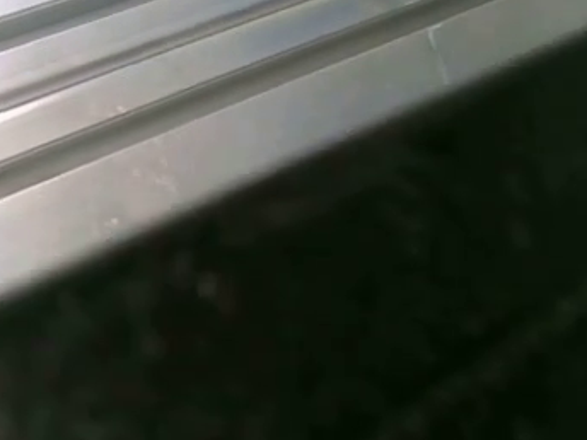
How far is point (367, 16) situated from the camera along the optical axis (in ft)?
0.775

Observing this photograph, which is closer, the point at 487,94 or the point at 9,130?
the point at 9,130

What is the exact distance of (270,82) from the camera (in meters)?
0.220

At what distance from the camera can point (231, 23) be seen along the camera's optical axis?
0.720ft

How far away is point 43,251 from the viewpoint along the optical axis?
186mm

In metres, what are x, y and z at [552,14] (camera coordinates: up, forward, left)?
(0.078, 0.263, -0.097)

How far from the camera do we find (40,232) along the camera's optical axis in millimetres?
188

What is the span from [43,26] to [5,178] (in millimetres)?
48

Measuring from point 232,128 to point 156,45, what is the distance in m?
0.035

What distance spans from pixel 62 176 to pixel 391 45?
0.394 ft

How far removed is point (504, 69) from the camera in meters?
0.243

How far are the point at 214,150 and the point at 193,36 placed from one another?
3.8cm

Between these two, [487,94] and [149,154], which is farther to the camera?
[487,94]

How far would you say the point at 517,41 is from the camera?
0.833 ft

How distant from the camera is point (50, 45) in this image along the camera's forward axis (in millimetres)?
198

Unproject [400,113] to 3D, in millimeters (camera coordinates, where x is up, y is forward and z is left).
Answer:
(35, 224, -34)

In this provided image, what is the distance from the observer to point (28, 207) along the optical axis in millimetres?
188

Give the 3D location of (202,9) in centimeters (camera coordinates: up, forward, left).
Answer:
(6.8, 21.7, 3.0)

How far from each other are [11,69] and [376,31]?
12.1 centimetres

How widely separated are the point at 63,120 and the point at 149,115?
0.083 ft
